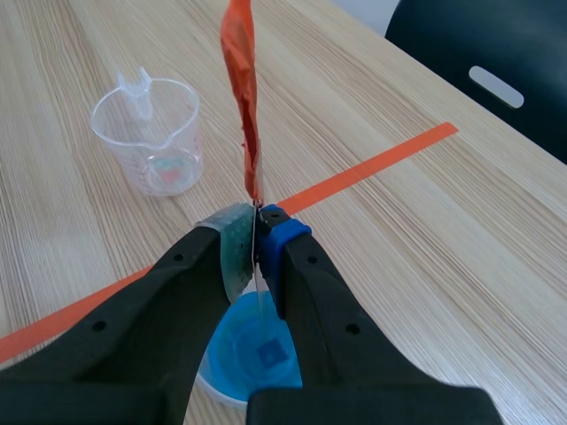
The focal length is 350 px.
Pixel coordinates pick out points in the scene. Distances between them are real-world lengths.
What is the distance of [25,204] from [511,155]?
53.5 centimetres

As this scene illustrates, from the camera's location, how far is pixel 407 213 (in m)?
0.352

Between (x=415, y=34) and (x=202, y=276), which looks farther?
(x=415, y=34)

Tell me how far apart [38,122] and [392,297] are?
0.451 m

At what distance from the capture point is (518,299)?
30.2 cm

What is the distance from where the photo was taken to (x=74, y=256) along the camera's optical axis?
1.042 feet

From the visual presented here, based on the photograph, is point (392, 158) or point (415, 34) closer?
point (392, 158)

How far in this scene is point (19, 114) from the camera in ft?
1.393

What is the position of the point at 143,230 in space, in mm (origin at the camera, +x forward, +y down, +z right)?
(335, 19, -141)

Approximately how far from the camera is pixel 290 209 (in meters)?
0.352

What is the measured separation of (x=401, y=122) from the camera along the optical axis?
0.428 meters

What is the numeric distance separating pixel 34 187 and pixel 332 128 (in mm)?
336

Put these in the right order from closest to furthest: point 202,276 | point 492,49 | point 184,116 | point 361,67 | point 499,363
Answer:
point 202,276 < point 499,363 < point 184,116 < point 361,67 < point 492,49

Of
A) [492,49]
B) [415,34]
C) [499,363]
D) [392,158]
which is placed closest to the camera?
[499,363]

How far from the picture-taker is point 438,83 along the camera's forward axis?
0.474m

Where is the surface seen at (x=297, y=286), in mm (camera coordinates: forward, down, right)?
(87, 19, 2)

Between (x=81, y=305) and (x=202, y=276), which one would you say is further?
(x=81, y=305)

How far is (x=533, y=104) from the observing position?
0.536 metres

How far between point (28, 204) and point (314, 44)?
427mm

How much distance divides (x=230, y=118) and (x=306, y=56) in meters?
0.168

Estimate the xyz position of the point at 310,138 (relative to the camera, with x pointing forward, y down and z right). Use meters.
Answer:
(0.409, -0.085, 0.025)

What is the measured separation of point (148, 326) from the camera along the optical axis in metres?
0.069

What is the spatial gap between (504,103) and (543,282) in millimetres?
383
